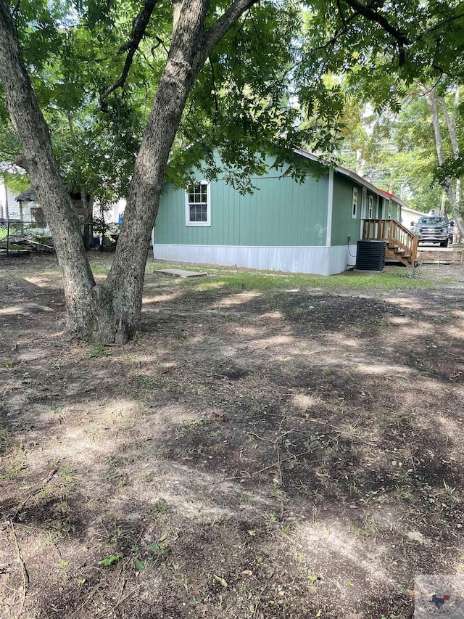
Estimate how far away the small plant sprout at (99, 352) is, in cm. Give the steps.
Endpoints: (91, 352), (110, 352)
Real span ≈ 21.5 cm
Span in pixels = 110 - 91 = 19 px
Focal length ≈ 400 px
Distance from the camera = focal length · real span / span in pixels = 400 · 21.5 / 19 = 452.6 cm
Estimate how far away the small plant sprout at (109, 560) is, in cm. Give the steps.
Endpoints: (100, 565), (122, 554)
Real span ≈ 10.7 cm
Span in pixels = √((122 - 100)² + (565 - 554)²) = 25 px
Distance from the camera = focal length · real span / span in pixels = 400 · 10.7 / 25 = 171.2 cm
